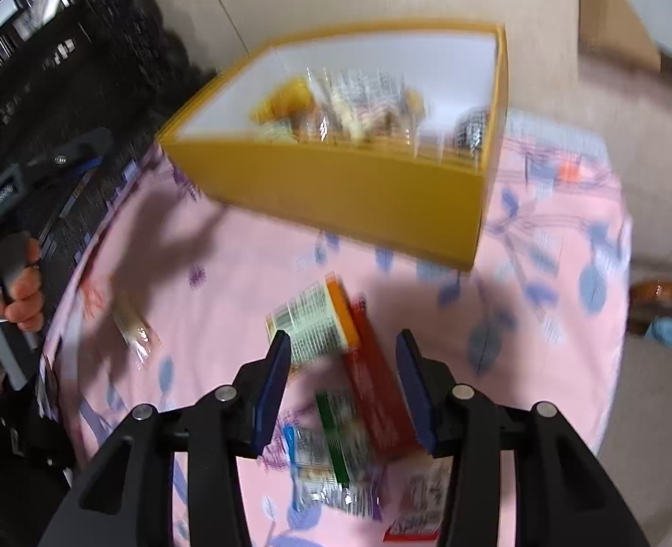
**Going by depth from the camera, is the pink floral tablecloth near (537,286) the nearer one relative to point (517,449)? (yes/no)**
no

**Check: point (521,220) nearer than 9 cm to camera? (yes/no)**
no

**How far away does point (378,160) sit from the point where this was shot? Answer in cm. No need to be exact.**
about 14 cm

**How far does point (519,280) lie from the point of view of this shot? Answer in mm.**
about 195 mm

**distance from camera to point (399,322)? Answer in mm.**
about 215 mm

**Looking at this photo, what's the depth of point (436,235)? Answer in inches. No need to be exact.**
about 7 in

